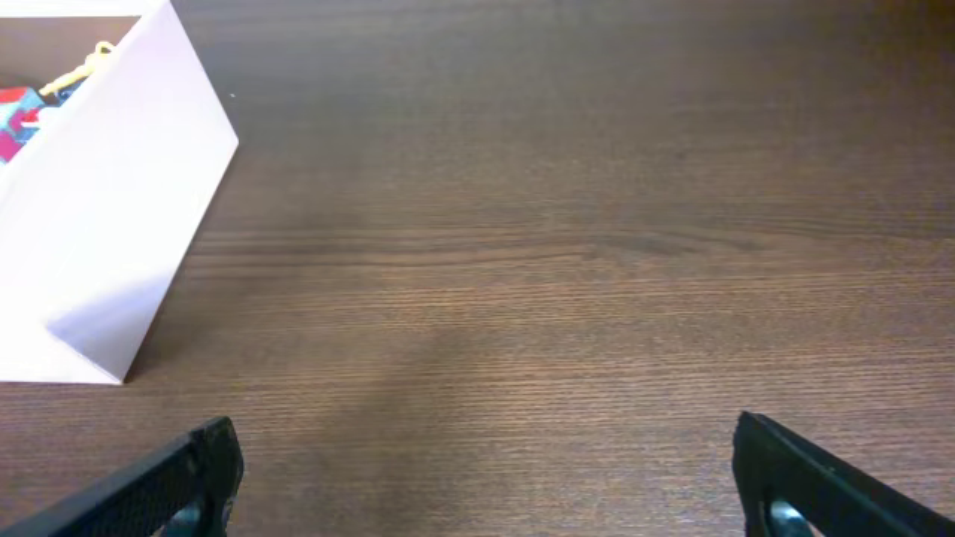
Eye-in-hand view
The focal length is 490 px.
For the TCP to reach the yellow toy, what translation is needed in the TCP frame? Report lengths in mm.
225 millimetres to the left; 51 millimetres up; 201 millimetres forward
